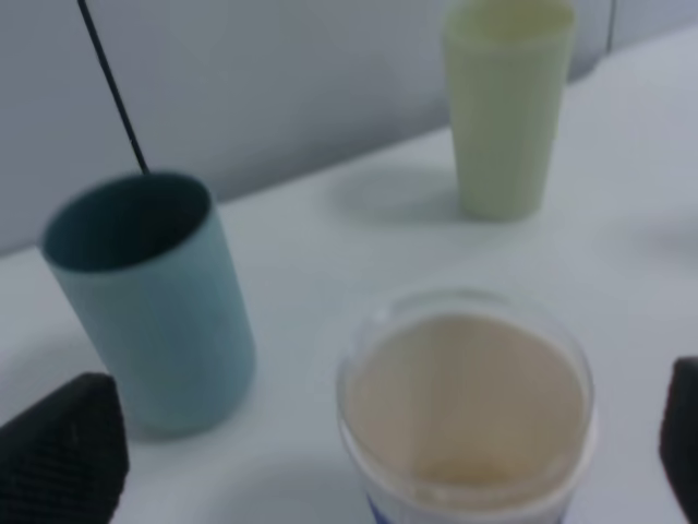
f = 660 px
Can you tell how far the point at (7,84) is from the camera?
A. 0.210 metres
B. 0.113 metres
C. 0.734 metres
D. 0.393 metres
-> D. 0.393 metres
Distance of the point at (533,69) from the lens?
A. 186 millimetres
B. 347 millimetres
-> B. 347 millimetres
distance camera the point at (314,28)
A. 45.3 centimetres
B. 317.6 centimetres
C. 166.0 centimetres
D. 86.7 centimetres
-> A. 45.3 centimetres
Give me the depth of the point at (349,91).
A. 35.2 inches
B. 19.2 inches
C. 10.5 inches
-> B. 19.2 inches
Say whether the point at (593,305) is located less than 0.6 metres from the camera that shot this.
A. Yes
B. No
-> A. Yes
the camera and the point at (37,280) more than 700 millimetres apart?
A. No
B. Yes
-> A. No
